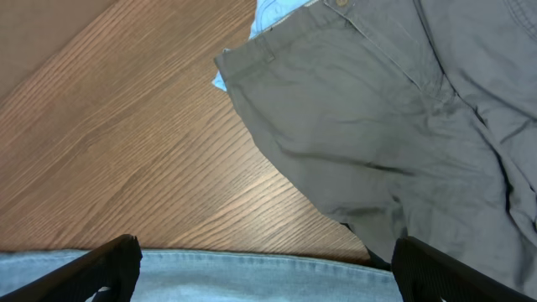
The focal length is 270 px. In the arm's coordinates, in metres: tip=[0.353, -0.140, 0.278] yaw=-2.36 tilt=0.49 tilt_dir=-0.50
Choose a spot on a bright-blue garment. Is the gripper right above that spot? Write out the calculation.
Bright-blue garment: pixel (269, 13)
Where the gripper would land: (296, 185)
Error right in the picture: about -0.038 m
Error up in the picture: about 0.237 m
Picture right, in the arm's axes = (cos(yaw), sin(yaw)) = (cos(-2.36), sin(-2.36)) = (-0.710, -0.704)
Picture up, in the arm's axes = (-sin(yaw), cos(yaw)) = (0.704, -0.710)
Move = error right * picture right + error up * picture up = -0.038 * (-0.710, -0.704) + 0.237 * (0.704, -0.710) = (0.194, -0.142) m
Goal = tip + move = (0.353, -0.140) + (0.194, -0.142) = (0.547, -0.282) m
Length of the move = sqrt(0.194^2 + (-0.142)^2) = 0.240 m
Lined up (within 0.02 m)? 0.240 >= 0.02, so no
